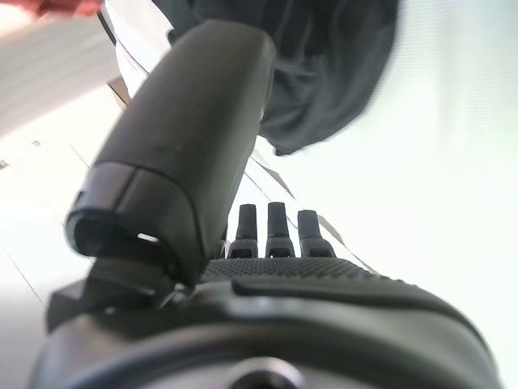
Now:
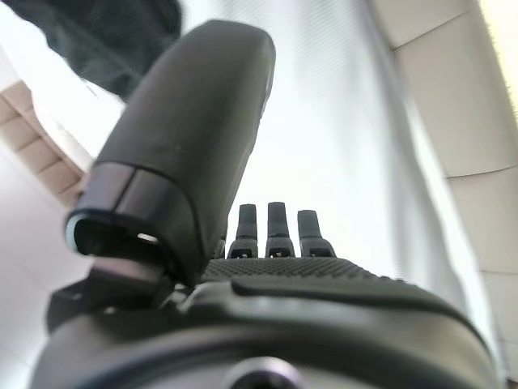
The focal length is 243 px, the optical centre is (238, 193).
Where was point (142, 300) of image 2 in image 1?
on the gripper
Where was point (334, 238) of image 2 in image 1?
out of view
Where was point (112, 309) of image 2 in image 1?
on the gripper
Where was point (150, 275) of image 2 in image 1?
on the gripper
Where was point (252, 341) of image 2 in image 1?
on the gripper
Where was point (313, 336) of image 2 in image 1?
on the gripper
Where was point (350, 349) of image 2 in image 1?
on the gripper
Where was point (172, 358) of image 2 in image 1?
on the gripper
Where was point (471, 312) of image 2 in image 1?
out of view
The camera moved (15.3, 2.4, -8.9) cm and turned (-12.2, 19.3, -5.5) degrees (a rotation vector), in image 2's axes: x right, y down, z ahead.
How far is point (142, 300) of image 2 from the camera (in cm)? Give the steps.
Same point in image 1: it moves with the camera, so can't triangulate
Estimated depth ~ 4.7 cm
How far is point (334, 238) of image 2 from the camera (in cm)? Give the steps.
Same point in image 1: out of view, so can't triangulate
Estimated depth ~ 44.7 cm
